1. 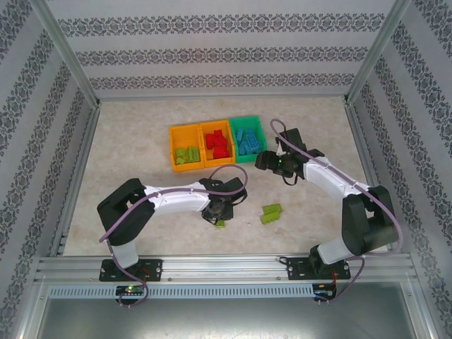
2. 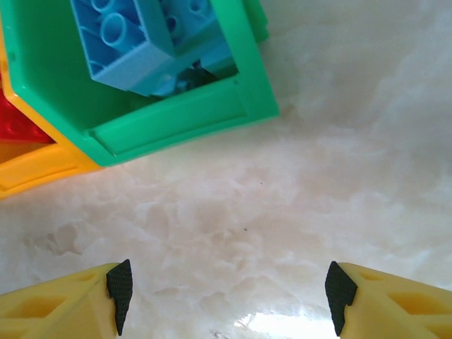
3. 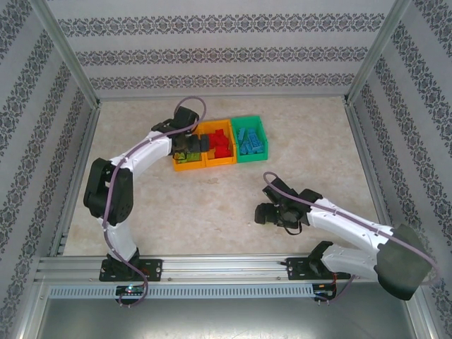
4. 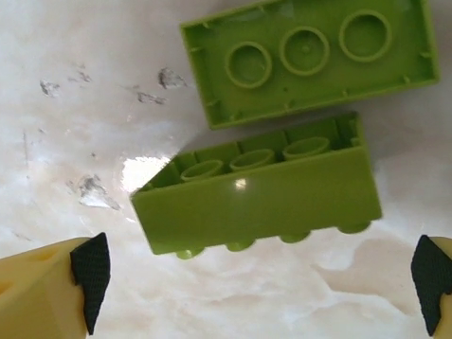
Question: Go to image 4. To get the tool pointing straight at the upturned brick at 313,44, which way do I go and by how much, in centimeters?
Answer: right: 1.5cm and up: 4.6cm

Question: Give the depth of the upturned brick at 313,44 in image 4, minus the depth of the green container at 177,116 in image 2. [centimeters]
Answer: -4.8cm

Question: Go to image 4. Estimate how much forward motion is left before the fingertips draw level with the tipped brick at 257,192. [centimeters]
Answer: 0.5cm

